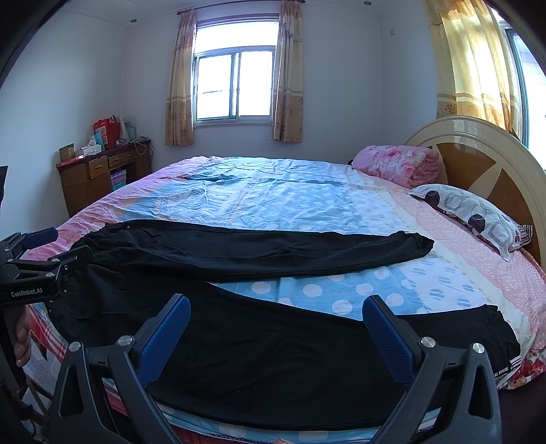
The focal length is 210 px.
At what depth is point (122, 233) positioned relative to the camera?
44.2cm

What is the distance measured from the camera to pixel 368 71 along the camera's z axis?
5.632 ft

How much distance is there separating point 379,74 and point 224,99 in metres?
1.890

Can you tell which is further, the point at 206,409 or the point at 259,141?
the point at 259,141

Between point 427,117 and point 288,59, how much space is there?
59.56 inches

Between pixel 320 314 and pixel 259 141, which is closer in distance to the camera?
pixel 320 314

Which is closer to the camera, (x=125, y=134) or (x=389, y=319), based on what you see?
(x=389, y=319)

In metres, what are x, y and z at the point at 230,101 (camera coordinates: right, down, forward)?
(-0.512, -1.567, 2.069)

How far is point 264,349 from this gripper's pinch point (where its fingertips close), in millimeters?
147

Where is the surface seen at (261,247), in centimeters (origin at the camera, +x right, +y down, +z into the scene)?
(-2.5, 2.4, 44.1)

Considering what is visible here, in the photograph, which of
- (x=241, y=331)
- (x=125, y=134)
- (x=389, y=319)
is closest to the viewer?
(x=389, y=319)

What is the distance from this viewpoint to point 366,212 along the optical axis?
0.640m

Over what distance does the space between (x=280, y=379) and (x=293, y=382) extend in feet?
0.049

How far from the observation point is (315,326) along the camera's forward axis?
258mm

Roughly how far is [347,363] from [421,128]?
1750 mm

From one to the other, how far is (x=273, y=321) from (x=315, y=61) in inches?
101.15

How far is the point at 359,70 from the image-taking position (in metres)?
1.723

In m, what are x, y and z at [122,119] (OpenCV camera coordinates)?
(-1.901, -1.452, 1.830)

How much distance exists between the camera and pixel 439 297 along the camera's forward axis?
260 mm

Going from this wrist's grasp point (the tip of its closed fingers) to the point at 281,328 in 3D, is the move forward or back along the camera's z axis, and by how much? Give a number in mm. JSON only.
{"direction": "forward", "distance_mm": 131}

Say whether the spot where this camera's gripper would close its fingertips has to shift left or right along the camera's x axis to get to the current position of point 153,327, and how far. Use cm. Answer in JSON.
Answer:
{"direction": "left", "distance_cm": 5.4}

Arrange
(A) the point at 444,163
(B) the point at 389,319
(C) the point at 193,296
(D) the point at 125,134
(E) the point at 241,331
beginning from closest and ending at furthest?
(B) the point at 389,319 < (E) the point at 241,331 < (C) the point at 193,296 < (A) the point at 444,163 < (D) the point at 125,134

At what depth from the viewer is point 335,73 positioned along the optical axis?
1782mm

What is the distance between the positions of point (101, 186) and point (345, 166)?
2131 millimetres

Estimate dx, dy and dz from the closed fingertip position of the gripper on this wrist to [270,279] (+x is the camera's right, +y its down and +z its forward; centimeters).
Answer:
(-0.7, 3.8, 22.9)

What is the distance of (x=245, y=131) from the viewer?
2.158m

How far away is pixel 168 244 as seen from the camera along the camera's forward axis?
0.437 metres
